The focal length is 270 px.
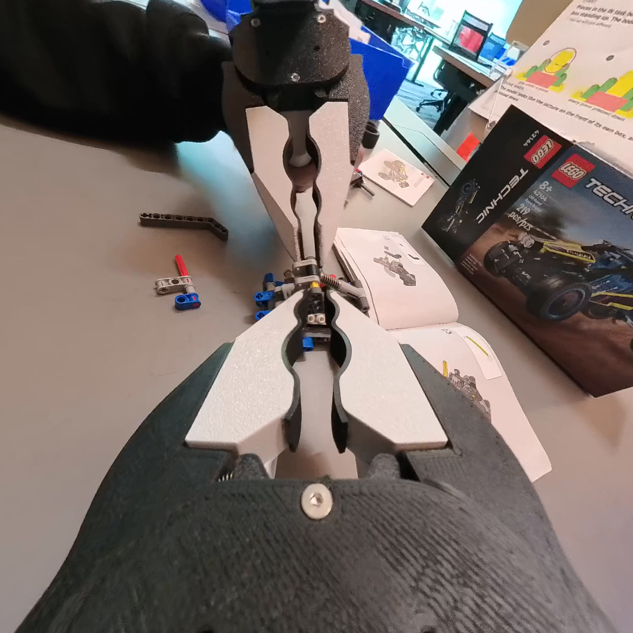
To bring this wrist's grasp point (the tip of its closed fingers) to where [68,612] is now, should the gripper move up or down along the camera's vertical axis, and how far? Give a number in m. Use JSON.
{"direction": "down", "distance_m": 0.057}

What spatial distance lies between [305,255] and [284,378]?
18.9 cm

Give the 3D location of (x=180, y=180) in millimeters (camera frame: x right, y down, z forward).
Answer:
(-131, -131, 257)

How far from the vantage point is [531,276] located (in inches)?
10.52

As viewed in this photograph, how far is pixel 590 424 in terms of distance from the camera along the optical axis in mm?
243

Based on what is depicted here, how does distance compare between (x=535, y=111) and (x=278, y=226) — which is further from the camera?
(x=535, y=111)

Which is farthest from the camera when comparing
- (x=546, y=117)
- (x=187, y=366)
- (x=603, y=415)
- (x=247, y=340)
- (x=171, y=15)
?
(x=546, y=117)

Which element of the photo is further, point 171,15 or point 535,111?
point 535,111

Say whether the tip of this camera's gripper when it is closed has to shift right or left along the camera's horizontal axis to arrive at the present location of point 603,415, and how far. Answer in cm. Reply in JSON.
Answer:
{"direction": "right", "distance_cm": 27.7}

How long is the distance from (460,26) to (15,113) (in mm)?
4691

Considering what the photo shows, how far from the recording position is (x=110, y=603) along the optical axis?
0.126 ft

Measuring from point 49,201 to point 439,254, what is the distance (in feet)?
1.238

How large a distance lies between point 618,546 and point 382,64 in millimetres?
681

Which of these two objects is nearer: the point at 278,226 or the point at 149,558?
the point at 149,558

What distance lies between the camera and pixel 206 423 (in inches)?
2.66

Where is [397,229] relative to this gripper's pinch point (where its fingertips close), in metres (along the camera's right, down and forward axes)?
(0.102, -0.095, 0.182)

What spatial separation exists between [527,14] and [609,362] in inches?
81.78

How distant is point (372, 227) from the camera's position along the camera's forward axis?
0.319m

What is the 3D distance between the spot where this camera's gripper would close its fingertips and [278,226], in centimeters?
5.1

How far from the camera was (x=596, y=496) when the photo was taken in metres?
0.200

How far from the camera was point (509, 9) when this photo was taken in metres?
3.457

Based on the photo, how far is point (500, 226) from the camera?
0.275 m

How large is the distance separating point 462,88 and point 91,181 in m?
2.412

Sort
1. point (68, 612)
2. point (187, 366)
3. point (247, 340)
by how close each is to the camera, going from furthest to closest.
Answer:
point (187, 366) → point (247, 340) → point (68, 612)

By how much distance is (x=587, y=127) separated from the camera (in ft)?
0.998

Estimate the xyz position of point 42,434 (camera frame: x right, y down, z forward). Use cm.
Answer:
(-12.7, 5.5, 12.3)

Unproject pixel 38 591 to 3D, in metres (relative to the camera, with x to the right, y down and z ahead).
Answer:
(-0.103, 0.102, 0.098)
